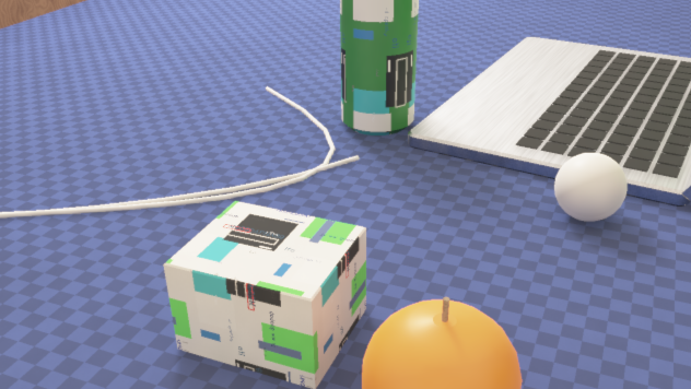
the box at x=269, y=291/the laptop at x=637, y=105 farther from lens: the laptop
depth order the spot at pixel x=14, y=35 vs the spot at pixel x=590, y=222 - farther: the spot at pixel x=14, y=35
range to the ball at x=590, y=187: 16.6 inches
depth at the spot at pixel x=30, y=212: 18.1 inches
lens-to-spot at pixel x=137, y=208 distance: 18.3 inches
